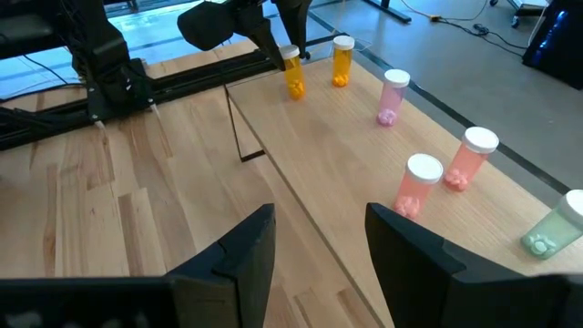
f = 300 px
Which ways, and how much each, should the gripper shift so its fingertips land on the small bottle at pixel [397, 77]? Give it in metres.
right: 0.094 m, up: 0.031 m and forward: 0.226 m
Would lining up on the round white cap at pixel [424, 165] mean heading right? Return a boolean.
true
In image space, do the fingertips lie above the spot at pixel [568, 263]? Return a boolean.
true
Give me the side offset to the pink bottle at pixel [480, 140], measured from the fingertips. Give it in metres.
right: 0.141 m
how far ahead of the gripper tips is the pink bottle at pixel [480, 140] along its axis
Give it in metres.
0.139 m
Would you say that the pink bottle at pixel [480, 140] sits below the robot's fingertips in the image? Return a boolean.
false
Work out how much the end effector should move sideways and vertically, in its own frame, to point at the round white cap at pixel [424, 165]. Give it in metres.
right: 0.086 m and down: 0.025 m
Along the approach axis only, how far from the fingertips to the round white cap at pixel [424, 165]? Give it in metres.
0.116 m
